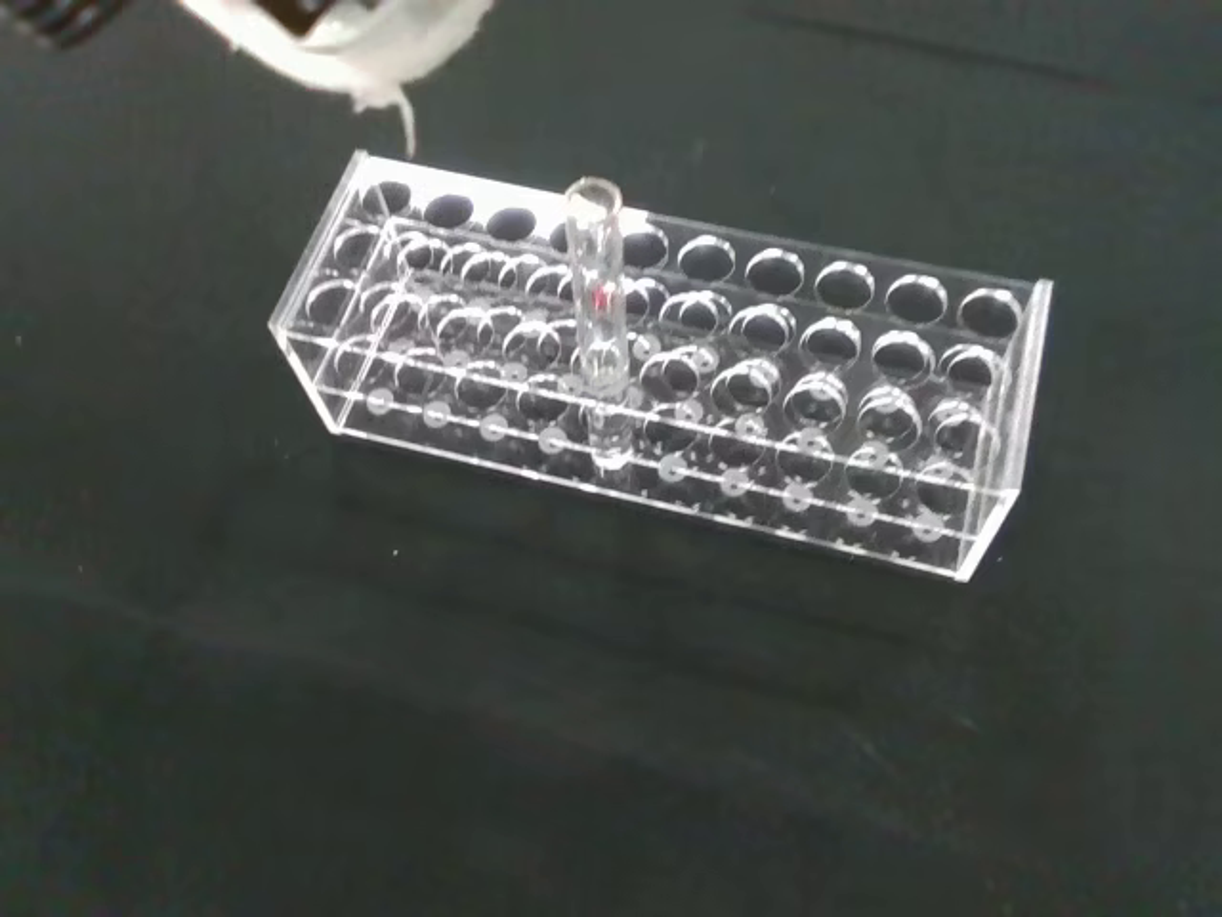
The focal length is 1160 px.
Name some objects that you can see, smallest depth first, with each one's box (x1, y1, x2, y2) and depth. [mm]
- glass test tube: [565, 178, 632, 470]; 318 mm
- clear acrylic tube rack: [269, 153, 1052, 581]; 406 mm

